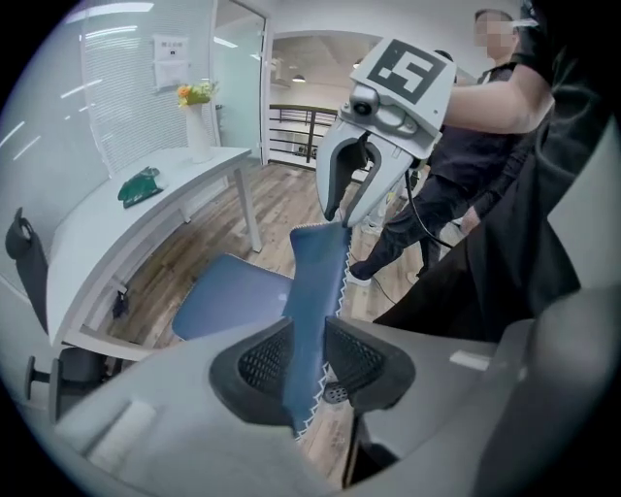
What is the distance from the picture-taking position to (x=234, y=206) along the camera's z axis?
1.508 metres

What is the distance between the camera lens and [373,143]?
12.5 cm

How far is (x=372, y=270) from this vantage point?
3.190 ft

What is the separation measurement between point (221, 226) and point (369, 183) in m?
1.479

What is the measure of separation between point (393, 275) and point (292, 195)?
1416mm

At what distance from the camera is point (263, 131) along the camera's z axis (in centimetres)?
194.3

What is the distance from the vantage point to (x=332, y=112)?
168.4cm

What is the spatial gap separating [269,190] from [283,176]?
1.596ft

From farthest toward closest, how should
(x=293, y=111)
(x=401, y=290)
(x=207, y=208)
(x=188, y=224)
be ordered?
(x=293, y=111) → (x=207, y=208) → (x=188, y=224) → (x=401, y=290)

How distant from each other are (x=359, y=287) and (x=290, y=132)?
8.352 feet

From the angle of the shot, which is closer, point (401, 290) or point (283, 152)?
point (401, 290)

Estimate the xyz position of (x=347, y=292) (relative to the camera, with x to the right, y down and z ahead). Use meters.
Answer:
(0.282, 0.337, 1.006)

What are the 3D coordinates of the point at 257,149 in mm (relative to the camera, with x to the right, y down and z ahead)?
(-872, -1644, 2161)

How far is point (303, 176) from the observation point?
7.019ft

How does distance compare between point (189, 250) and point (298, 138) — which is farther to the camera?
point (298, 138)

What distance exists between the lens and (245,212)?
2.747 feet

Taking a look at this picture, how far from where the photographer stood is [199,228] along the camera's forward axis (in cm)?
125.1
